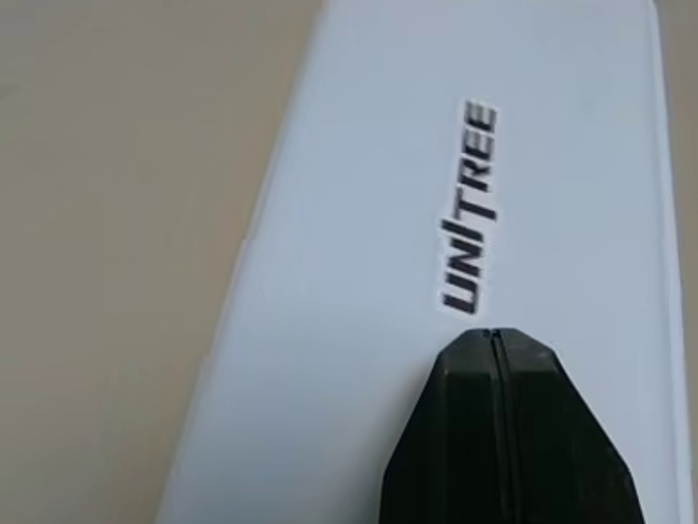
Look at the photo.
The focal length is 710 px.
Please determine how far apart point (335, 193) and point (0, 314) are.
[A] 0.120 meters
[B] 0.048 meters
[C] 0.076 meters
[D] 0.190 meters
[C] 0.076 meters
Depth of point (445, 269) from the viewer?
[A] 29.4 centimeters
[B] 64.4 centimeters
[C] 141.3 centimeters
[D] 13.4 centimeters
[D] 13.4 centimeters
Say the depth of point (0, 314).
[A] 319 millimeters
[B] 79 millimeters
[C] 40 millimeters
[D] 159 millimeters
[D] 159 millimeters
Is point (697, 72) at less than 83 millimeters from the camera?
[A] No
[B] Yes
[A] No
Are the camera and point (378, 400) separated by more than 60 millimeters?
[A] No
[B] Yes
[B] Yes
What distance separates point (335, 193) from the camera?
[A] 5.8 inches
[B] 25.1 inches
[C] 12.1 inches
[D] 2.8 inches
[A] 5.8 inches
